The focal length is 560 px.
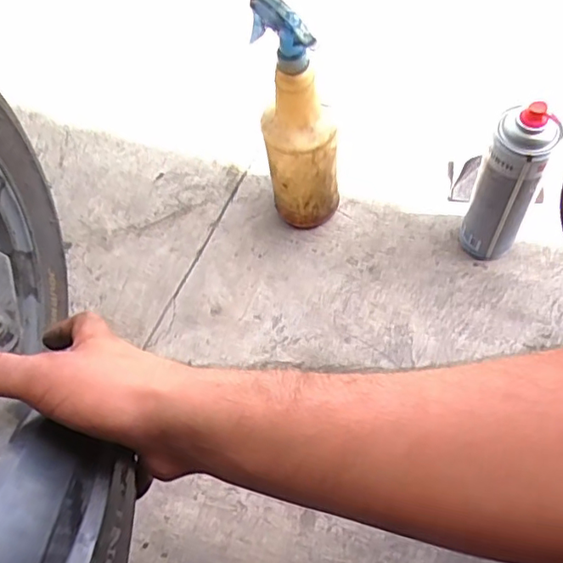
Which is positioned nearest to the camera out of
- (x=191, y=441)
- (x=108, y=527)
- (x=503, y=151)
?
(x=191, y=441)

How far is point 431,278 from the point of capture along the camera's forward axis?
67.1 cm

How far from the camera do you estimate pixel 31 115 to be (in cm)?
83.1

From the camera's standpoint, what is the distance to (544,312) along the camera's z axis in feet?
2.075

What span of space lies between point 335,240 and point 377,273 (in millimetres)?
68

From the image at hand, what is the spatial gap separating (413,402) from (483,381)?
3.2 centimetres

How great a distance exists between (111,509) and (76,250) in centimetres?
47.7

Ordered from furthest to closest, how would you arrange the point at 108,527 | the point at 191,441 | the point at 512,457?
the point at 108,527
the point at 191,441
the point at 512,457

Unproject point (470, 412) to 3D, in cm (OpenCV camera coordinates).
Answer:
(8.2, 5.6, 23.9)

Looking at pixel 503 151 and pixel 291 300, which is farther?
pixel 291 300

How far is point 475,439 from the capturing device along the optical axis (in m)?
0.234

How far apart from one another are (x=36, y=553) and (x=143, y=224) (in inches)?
20.68

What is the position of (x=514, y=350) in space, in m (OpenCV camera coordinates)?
(0.263, 0.078, 0.624)

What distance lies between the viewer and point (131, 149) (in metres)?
0.790

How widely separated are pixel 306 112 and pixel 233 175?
23.3 cm

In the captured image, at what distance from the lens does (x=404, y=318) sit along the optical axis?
0.651 meters

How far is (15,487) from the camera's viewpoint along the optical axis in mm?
269

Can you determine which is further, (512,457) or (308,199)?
(308,199)

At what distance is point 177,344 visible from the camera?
0.660 meters

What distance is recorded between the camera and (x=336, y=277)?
68.5 centimetres

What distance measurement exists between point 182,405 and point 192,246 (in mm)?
466

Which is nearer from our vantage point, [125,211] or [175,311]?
[175,311]

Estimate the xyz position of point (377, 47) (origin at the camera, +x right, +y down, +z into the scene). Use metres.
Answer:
(0.098, -0.238, 0.571)
